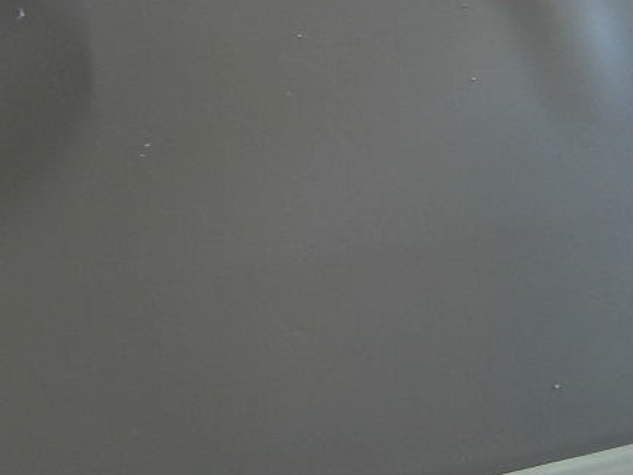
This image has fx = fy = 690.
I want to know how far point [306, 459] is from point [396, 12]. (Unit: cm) My estimate is 30.1 cm.
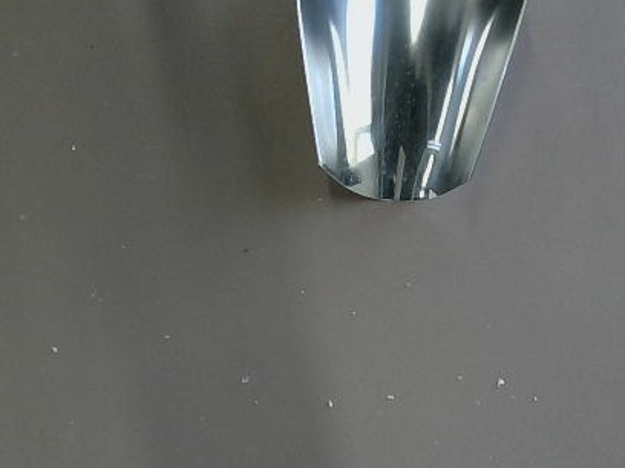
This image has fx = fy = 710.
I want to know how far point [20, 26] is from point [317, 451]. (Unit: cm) My estimate is 25.0 cm.
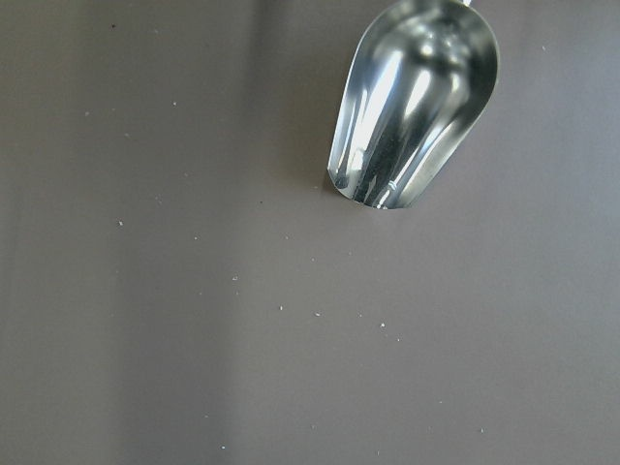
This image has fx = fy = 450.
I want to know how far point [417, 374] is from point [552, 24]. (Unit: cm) My estimate is 28.8 cm.
